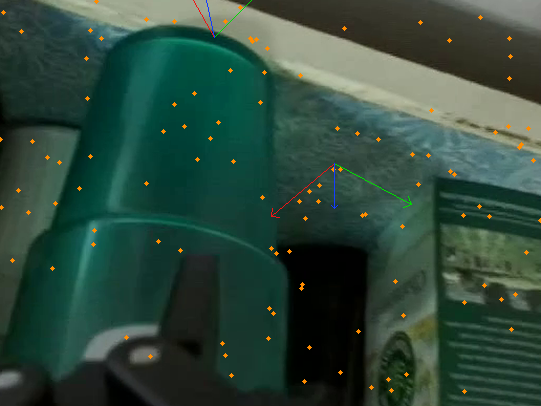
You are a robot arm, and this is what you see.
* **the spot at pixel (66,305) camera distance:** 21.0 centimetres
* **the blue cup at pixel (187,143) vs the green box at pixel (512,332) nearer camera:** the blue cup
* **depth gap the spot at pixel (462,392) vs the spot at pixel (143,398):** 19.3 centimetres
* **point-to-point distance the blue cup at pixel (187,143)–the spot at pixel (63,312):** 6.3 centimetres
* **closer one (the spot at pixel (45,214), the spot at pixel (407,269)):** the spot at pixel (45,214)
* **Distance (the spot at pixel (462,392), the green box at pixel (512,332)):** 3.6 centimetres
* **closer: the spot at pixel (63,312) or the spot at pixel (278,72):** the spot at pixel (63,312)
